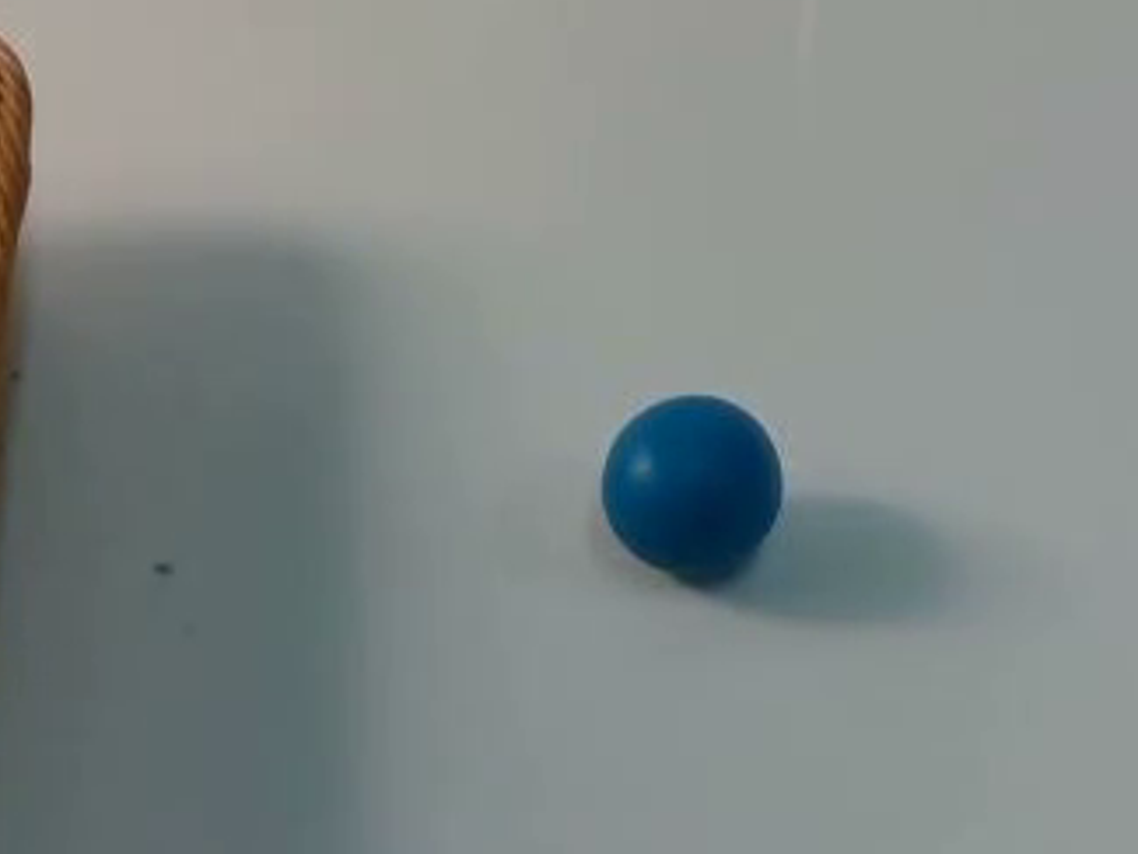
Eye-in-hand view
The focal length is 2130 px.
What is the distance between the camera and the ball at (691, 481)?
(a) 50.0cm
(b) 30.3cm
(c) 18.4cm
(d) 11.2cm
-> a
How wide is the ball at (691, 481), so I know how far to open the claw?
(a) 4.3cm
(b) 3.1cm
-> a
